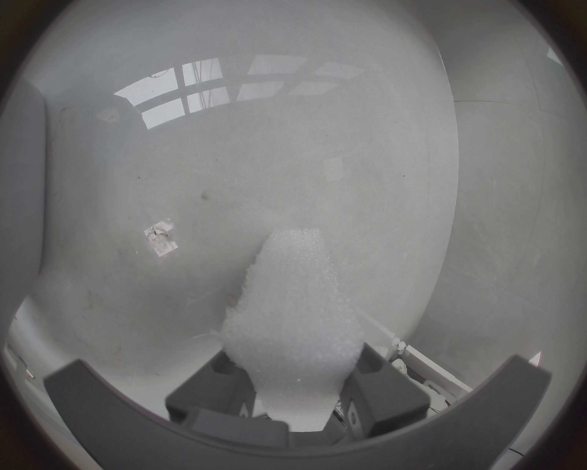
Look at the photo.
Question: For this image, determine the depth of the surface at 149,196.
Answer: 6.9 cm.

